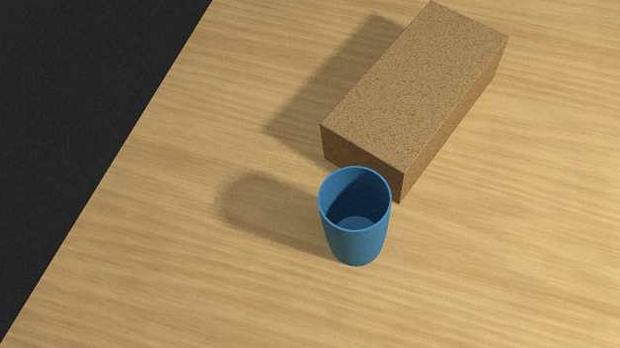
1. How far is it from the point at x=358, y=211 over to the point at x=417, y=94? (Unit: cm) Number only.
11.5
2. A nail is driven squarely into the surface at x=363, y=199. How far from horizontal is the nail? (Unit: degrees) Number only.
2
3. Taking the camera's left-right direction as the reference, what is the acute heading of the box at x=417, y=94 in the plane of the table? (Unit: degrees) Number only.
52
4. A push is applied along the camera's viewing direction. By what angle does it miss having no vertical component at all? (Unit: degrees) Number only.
59
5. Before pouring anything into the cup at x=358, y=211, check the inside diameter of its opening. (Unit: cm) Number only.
5.0
